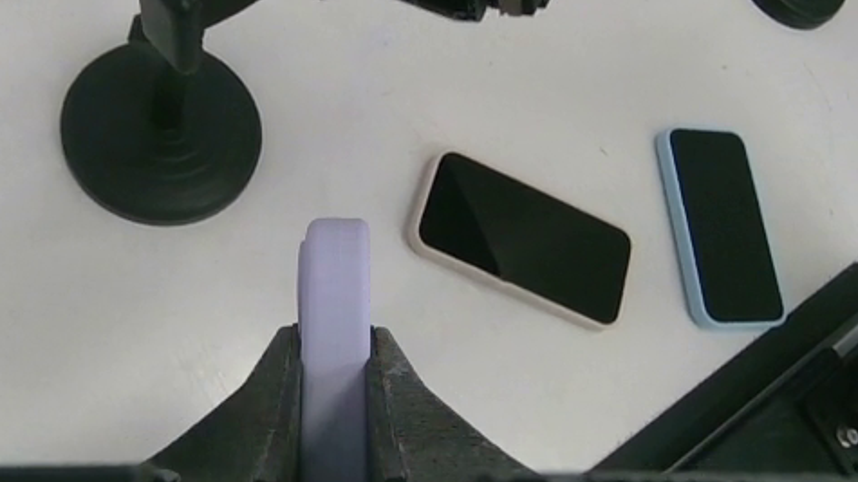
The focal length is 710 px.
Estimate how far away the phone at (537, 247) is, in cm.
47.7
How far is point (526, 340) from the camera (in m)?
0.443
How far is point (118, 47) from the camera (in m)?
0.406
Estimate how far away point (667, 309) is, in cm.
48.1
